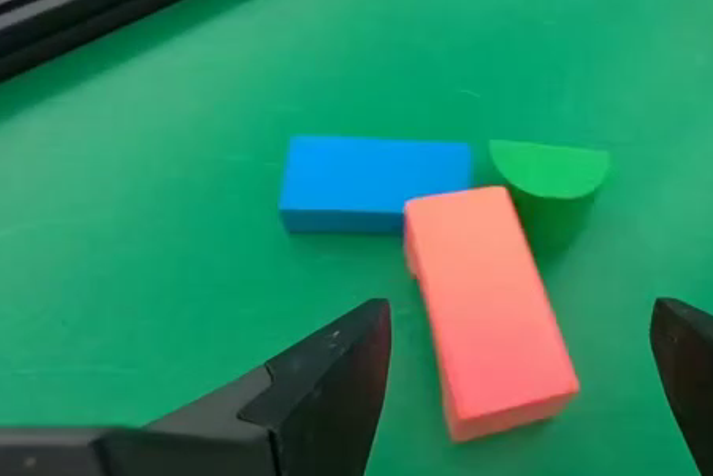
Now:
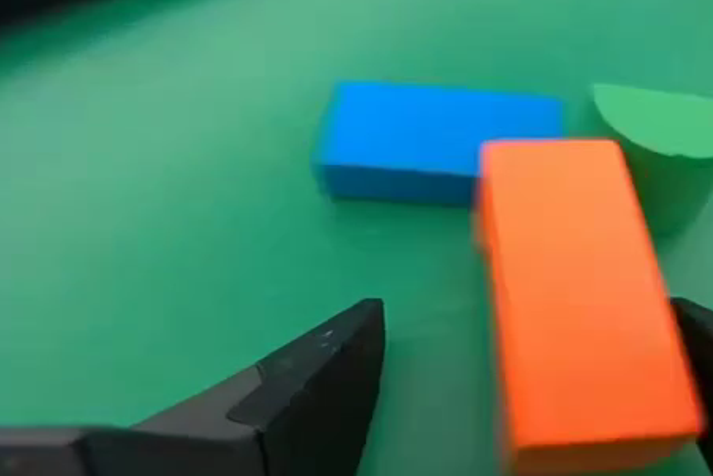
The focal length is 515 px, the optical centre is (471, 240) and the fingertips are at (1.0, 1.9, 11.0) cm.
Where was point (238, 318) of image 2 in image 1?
[226, 333]
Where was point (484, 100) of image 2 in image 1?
[408, 151]
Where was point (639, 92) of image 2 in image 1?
[523, 146]
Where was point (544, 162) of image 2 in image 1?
[453, 209]
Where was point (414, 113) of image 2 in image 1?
[354, 164]
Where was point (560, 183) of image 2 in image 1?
[465, 225]
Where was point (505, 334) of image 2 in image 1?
[433, 340]
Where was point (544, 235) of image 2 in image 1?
[455, 266]
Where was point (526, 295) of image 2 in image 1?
[445, 312]
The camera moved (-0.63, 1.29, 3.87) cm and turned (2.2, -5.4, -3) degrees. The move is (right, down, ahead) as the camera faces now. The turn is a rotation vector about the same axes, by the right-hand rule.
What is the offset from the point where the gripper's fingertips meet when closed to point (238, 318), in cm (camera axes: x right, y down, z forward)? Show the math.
In image 1: (226, 333)
Lens distortion: small
Corrected for the turn = (226, 333) rotated by (-2.2, 5.4, 3) degrees = (277, 338)
Shift in x = 277 - 238 = 39 px
Pixels from centre = 277 - 471 = -194 px
Depth = (focal length · move right - pixels from centre · move ahead) / shift = (515 · (-0.63) - (-194) · 3.87) / 39 = (-324.45 - (-750.78)) / 39 = 426.33 / 39 = 10.9 cm
Right of the camera = (x - centre x) · depth / focal length = (238 - 471) · 10.9 / 515 = -4.9 cm
Down from the camera = (y - centre y) · depth / focal length = (318 - 240) · 10.9 / 515 = 1.7 cm
Offset = (right, down, depth) - fingertips = (-4.9, 1.7, 10.9) - (1.0, 1.9, 11.0) = (-5.9, -0.2, -0.1) cm
Between the fingers? no
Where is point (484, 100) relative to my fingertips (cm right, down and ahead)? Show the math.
In image 1: (408, 151)
Lens distortion: small
Corrected for the turn = (408, 151) rotated by (-2.2, 5.4, 3) degrees = (461, 170)
Shift in y = 170 - 100 = 70 px
Pixels from centre = 170 - 240 = -70 px
Depth = (focal length · move down - pixels from centre · move ahead) / shift = (515 · 1.29 - (-70) · 3.87) / 70 = (664.35 - (-270.9)) / 70 = 935.25 / 70 = 13.4 cm
Right of the camera = (x - centre x) · depth / focal length = (484 - 471) · 13.4 / 515 = 0.3 cm
Down from the camera = (y - centre y) · depth / focal length = (100 - 240) · 13.4 / 515 = -3.6 cm
Offset = (right, down, depth) - fingertips = (0.3, -3.6, 13.4) - (1.0, 1.9, 11.0) = (-0.7, -5.5, 2.4) cm
Between the fingers? no
